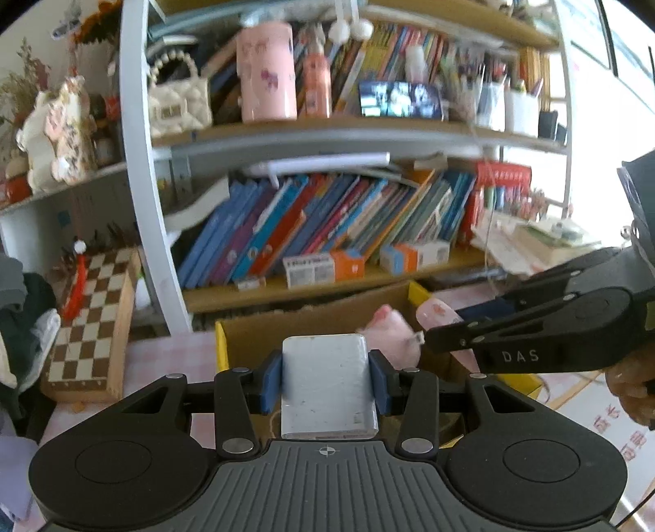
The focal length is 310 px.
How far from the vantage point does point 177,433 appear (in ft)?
0.197

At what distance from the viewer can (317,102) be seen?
0.420m

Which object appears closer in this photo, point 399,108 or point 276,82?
point 276,82

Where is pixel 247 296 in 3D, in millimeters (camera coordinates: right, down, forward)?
(-145, 24, 530)

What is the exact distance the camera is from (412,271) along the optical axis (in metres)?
0.583

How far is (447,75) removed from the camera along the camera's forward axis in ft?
1.546

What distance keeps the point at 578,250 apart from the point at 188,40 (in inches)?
30.66

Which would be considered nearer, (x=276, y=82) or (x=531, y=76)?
(x=276, y=82)

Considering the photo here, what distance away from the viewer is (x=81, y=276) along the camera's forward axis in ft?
1.296

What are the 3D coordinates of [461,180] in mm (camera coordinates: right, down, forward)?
(299, -230, 619)

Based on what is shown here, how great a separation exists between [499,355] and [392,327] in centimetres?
16.7

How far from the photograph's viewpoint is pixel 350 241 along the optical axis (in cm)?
60.1

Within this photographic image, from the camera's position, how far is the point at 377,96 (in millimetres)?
449

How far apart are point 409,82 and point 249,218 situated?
1.263 ft

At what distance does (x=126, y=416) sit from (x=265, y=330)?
0.867 feet

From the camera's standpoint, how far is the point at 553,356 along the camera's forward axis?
0.096 meters

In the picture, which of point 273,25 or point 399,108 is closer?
point 273,25

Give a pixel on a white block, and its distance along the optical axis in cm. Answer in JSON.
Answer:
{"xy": [328, 383], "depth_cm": 12.5}
